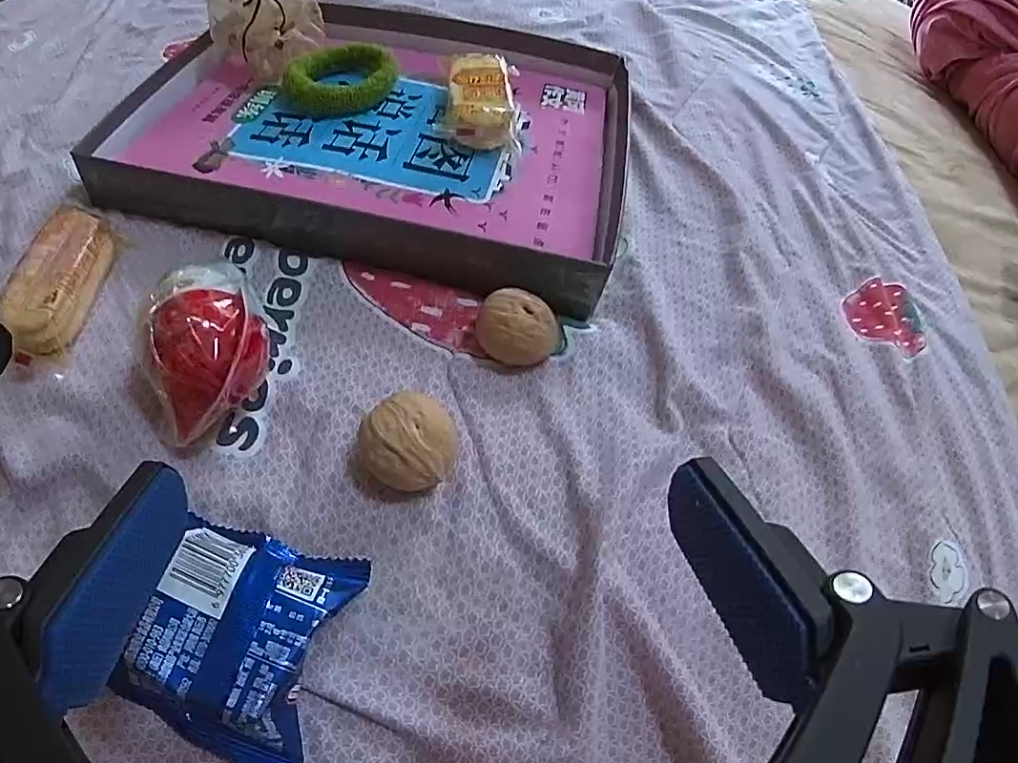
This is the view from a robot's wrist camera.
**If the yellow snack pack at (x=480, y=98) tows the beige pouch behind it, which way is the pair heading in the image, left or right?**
Right

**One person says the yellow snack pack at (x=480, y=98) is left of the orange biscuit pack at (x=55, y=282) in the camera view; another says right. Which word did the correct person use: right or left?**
Right

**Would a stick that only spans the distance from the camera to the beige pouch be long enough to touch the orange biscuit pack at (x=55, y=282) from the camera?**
Yes

